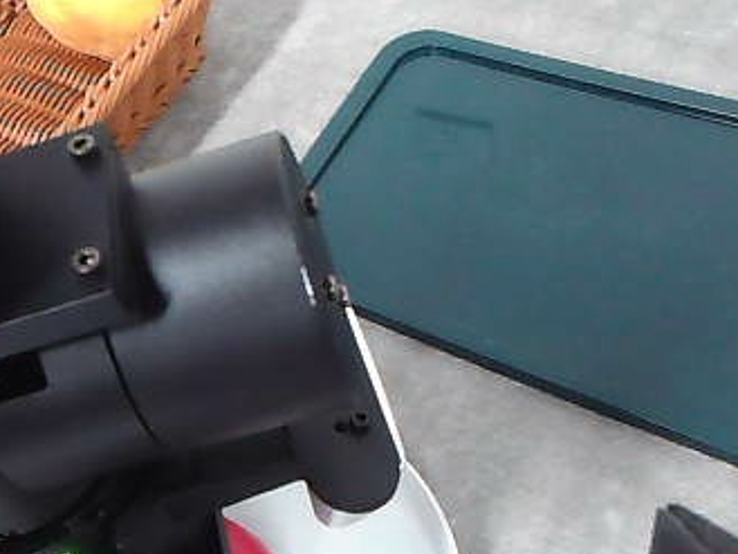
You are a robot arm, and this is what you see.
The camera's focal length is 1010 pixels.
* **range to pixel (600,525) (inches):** 15.0
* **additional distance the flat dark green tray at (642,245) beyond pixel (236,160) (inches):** 9.5
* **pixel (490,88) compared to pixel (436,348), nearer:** pixel (436,348)
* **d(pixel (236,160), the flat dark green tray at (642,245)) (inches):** 11.0
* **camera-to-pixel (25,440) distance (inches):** 7.7
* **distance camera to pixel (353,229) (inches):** 18.6
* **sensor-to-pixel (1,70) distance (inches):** 22.7
